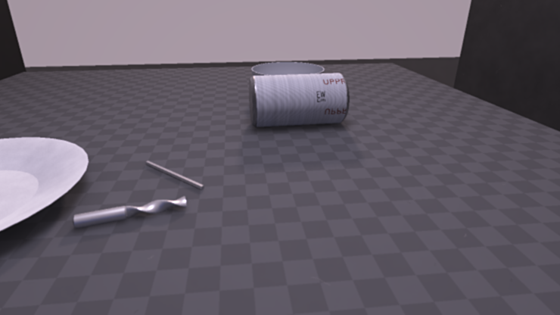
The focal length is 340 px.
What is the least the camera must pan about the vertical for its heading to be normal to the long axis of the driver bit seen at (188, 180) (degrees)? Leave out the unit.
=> 35
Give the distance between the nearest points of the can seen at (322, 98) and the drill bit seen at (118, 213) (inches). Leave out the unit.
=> 6.4
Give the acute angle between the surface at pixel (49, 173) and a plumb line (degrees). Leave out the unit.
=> 68
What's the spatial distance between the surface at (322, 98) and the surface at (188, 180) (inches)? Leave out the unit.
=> 7.7
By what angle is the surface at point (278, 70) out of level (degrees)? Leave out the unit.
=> 78
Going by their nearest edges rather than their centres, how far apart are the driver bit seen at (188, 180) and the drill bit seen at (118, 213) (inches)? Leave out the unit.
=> 0.9
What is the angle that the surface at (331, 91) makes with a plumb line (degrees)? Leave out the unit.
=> 32
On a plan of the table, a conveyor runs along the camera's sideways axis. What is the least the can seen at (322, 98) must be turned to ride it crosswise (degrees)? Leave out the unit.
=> 80
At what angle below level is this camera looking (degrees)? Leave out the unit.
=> 26
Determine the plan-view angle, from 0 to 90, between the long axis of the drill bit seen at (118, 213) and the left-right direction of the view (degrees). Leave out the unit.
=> 21
